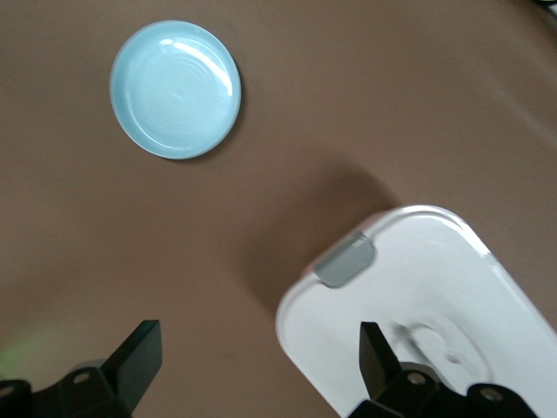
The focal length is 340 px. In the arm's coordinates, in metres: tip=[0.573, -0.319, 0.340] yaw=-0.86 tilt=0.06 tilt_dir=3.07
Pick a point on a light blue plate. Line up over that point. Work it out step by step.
Light blue plate: pixel (175, 78)
Spot straight below the gripper: (284, 223)
Offset right in the picture ≈ -0.151 m
Offset up in the picture ≈ 0.212 m
Picture right, in the arm's axes = (cos(yaw), sin(yaw)) = (cos(-0.86), sin(-0.86)) = (0.652, -0.758)
Picture up, in the arm's axes = (-sin(yaw), cos(yaw)) = (0.758, 0.652)
Move = offset right × picture right + offset up × picture up = -0.151 × (0.652, -0.758) + 0.212 × (0.758, 0.652) = (0.062, 0.253) m
Goal = tip + move = (0.573, -0.319) + (0.062, 0.253) = (0.635, -0.066) m
Length of the move = √(0.062² + 0.253²) = 0.260 m
Lined up before moving (within 0.02 m)? 0.260 ≥ 0.02, so no
